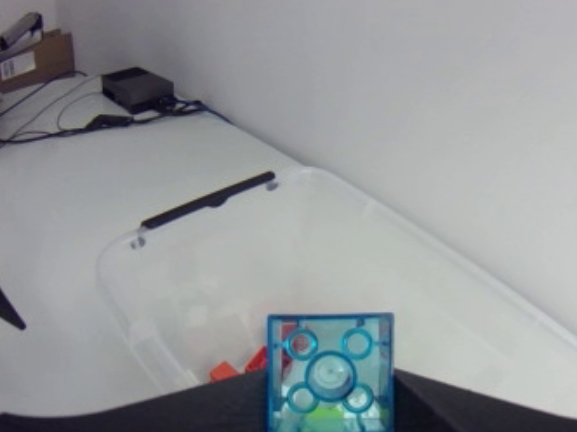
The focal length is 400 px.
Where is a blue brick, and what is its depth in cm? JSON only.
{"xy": [331, 379], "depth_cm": 9.2}
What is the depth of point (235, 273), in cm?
30.2
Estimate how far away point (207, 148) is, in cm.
67.7
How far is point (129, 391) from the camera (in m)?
0.323
